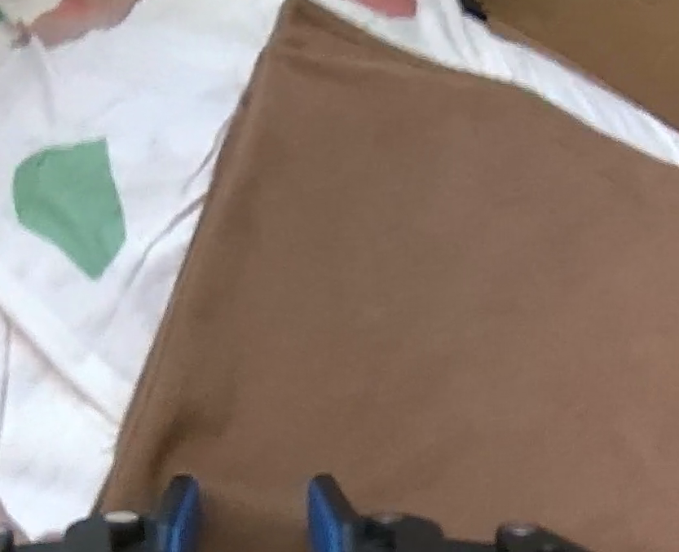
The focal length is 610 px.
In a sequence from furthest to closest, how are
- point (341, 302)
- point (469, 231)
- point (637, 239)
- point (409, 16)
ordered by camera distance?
1. point (409, 16)
2. point (637, 239)
3. point (469, 231)
4. point (341, 302)

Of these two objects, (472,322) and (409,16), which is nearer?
(472,322)

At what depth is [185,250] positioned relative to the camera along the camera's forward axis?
232 mm

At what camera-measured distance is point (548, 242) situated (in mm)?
291

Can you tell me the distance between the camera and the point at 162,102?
0.285 meters

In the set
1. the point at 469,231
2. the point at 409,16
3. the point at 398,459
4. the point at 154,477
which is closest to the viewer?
the point at 154,477

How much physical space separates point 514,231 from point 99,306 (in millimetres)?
195

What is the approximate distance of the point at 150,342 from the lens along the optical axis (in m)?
0.201

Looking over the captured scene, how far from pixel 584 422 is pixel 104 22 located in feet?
1.131

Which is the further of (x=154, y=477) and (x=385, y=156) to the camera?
(x=385, y=156)

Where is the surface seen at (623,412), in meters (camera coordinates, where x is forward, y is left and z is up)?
(0.232, -0.122, -0.054)

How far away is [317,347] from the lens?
21.4cm

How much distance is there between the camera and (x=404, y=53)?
14.57 inches

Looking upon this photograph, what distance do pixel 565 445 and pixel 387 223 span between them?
4.71 inches

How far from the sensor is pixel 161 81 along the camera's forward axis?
298 millimetres

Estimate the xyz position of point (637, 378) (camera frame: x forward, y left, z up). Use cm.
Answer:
(24.8, -13.7, -4.2)

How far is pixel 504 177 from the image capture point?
315 millimetres

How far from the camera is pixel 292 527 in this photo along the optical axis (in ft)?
0.540

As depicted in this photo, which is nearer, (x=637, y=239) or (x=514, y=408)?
(x=514, y=408)

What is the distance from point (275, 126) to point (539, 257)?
0.139m

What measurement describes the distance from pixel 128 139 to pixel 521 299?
0.622 feet

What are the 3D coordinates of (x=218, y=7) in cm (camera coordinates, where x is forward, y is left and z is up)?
(34.9, 7.0, 17.1)

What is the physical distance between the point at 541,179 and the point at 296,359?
0.196 metres
